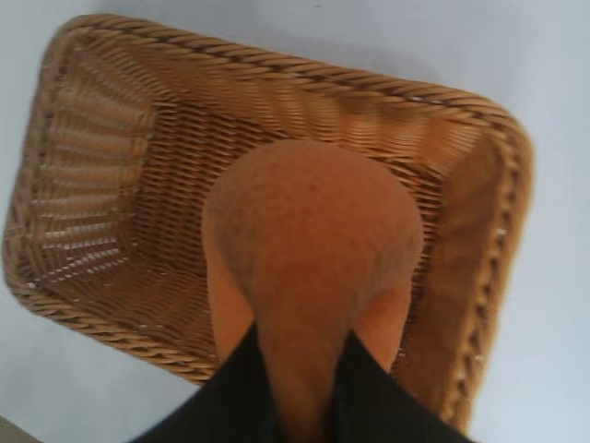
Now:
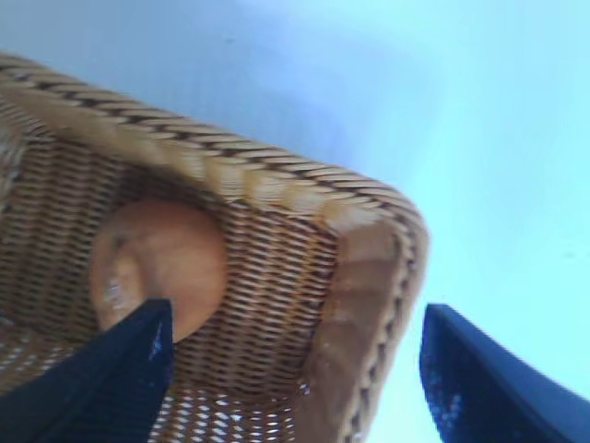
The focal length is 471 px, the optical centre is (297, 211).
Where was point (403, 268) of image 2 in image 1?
[507, 179]
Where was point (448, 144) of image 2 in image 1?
[562, 81]
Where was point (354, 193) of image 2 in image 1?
[450, 106]
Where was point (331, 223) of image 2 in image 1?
[431, 164]
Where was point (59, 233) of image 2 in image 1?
[187, 183]
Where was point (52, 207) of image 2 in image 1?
[180, 161]
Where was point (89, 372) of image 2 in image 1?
on the gripper
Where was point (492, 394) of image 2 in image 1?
on the gripper
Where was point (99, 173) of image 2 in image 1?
[215, 130]
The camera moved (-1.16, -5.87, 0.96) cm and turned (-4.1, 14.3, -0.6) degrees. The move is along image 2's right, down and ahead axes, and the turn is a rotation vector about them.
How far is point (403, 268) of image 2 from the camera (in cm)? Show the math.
Match in image 1: (507, 179)
Lens distortion: small
With the camera's turn undone = (507, 179) rotated by (4.1, -14.3, 0.6) degrees = (379, 150)
Parallax in y = 150 - 268 = -118 px
Pixels from centre = 150 - 211 = -61 px
Depth = (focal length * move down - pixels from centre * move ahead) / parallax = (471 * (-5.87) - (-61) * 0.96) / (-118) = (-2764.77 - (-58.56)) / (-118) = -2706.21 / (-118) = 22.9 cm
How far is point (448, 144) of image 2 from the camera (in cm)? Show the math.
Match in image 1: (562, 81)
Lens distortion: small
With the camera's turn undone = (562, 81) rotated by (4.1, -14.3, 0.6) degrees = (429, 61)
Parallax in y = 61 - 144 = -83 px
Pixels from centre = 61 - 211 = -150 px
Depth = (focal length * move down - pixels from centre * move ahead) / parallax = (471 * (-5.87) - (-150) * 0.96) / (-83) = (-2764.77 - (-144)) / (-83) = -2620.77 / (-83) = 31.6 cm
